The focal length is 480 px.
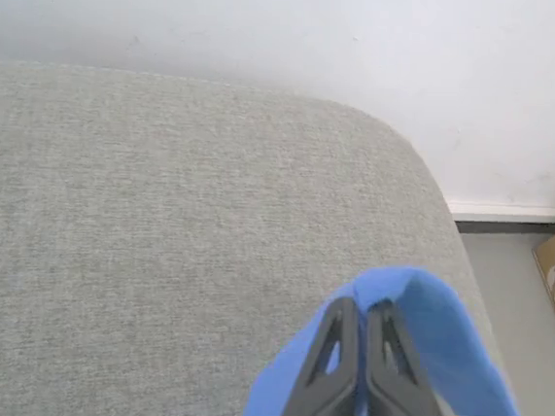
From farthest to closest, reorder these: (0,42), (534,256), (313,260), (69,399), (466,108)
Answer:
1. (534,256)
2. (466,108)
3. (0,42)
4. (313,260)
5. (69,399)

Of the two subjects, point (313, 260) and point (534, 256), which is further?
point (534, 256)

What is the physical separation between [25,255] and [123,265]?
0.04 metres

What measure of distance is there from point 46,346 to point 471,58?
1.242ft

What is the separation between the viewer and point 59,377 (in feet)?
0.58

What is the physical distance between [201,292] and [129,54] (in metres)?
0.23

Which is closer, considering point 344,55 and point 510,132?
point 344,55

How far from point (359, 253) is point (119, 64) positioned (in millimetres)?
241

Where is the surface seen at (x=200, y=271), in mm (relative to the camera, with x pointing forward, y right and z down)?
(213, -32, 28)

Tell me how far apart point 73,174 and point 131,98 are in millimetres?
59

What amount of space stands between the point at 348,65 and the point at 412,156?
0.383ft

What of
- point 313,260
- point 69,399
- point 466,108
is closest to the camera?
point 69,399

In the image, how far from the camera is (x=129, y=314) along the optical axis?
0.20 m

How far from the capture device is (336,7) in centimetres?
35.0

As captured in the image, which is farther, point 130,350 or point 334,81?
point 334,81

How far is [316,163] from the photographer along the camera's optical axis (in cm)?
27.4

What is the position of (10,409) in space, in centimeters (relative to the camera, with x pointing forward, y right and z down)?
(16.7, -8.7, 6.6)

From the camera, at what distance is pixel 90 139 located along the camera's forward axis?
243mm

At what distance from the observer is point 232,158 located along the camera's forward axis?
25.8cm

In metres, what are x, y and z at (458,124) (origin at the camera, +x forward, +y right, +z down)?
(0.485, 0.187, -0.088)

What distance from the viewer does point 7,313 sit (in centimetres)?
18.5

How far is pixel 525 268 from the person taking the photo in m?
0.71

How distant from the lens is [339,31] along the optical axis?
368mm
